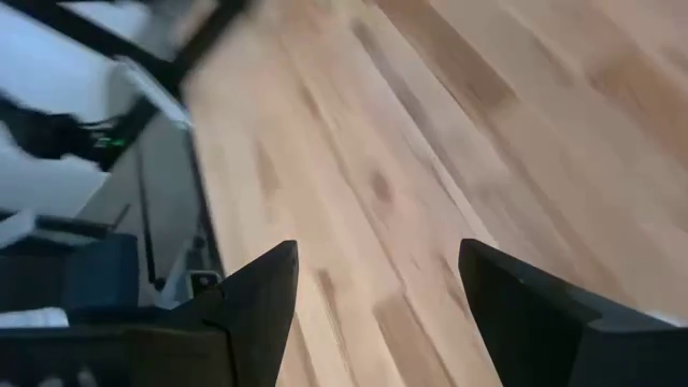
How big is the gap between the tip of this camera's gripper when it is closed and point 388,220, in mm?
243

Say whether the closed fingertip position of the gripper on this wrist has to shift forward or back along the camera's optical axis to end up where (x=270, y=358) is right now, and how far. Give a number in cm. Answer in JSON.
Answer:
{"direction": "back", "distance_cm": 3.0}

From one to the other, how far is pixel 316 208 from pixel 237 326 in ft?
1.13

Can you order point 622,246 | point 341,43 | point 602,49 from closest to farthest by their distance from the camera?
point 622,246
point 602,49
point 341,43

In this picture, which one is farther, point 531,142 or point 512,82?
point 512,82

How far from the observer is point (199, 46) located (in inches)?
25.11

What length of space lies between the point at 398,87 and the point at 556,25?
0.15 m

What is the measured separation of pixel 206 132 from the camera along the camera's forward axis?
22.68 inches

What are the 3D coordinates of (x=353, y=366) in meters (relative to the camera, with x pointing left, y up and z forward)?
(-0.001, -0.165, 0.333)

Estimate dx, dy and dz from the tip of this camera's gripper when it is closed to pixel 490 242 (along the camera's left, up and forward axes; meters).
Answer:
(-0.106, -0.022, 0.184)

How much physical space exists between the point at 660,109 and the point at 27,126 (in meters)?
0.88

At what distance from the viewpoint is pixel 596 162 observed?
26.4 centimetres

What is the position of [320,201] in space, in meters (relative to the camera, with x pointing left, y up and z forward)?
(0.036, -0.009, 0.405)

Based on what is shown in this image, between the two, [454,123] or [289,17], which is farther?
[289,17]

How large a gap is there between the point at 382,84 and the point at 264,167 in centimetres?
19.2

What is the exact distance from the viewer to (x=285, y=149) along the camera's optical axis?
1.509ft

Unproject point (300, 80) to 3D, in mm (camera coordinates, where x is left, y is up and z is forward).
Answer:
(71, 156, 478)

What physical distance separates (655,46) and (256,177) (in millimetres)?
429

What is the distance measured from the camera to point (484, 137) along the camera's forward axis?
12.49 inches

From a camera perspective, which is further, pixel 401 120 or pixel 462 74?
pixel 401 120

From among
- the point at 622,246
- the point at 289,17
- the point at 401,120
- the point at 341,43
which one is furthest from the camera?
the point at 289,17

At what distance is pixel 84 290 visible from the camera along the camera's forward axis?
135.7cm

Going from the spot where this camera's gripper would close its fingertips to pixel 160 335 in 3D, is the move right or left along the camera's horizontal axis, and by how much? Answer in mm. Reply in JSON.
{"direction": "left", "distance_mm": 33}

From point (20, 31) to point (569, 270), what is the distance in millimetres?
3083

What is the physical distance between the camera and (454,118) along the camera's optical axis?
338 millimetres

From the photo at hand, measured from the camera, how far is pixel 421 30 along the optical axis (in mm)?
385

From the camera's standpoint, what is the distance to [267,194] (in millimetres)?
458
